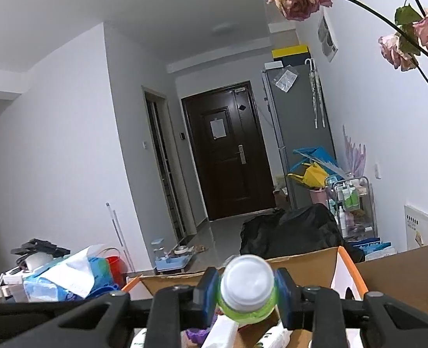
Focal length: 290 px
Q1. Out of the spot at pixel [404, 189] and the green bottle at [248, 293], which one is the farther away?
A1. The spot at pixel [404, 189]

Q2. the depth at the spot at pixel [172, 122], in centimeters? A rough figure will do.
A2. Approx. 429 cm

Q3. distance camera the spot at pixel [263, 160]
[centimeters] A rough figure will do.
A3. Approx. 463 cm

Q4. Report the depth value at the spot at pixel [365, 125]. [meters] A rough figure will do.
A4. Approx. 1.61 m

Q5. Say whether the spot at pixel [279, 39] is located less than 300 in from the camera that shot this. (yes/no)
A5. Yes

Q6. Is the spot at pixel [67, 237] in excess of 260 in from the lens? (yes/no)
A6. No

